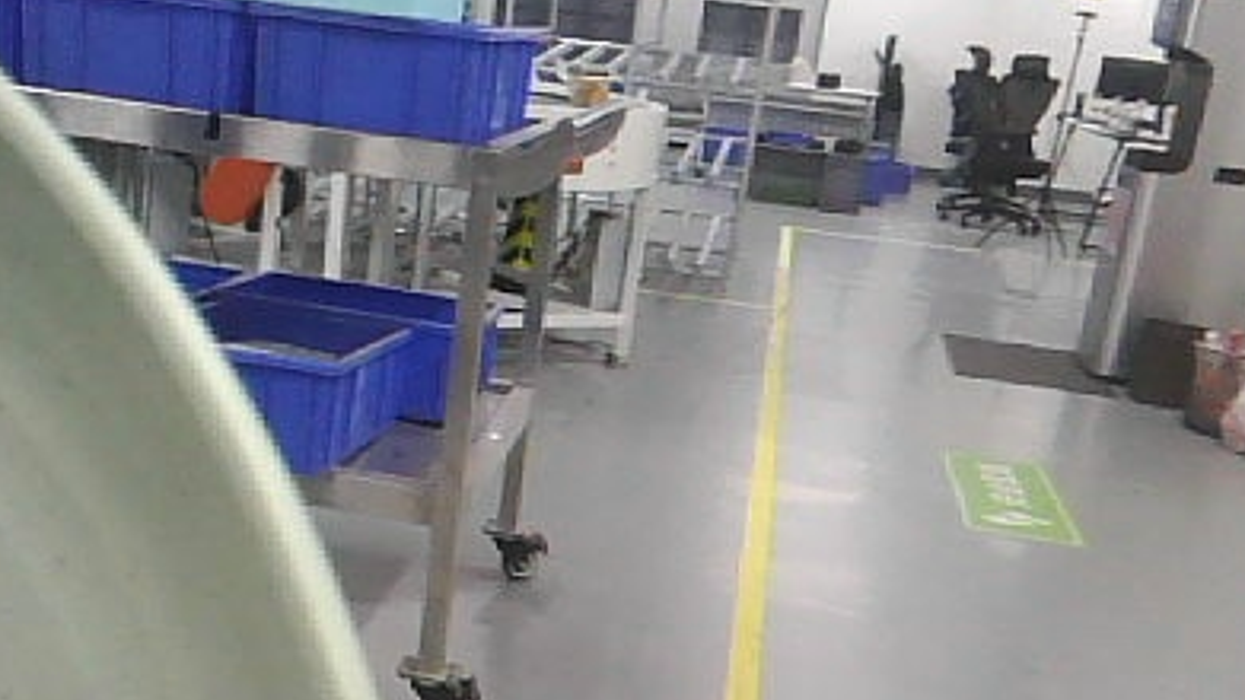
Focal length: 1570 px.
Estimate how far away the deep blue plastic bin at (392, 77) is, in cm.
211.7
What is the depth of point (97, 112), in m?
2.28
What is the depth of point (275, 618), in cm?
12.4
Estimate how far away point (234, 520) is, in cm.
12.5
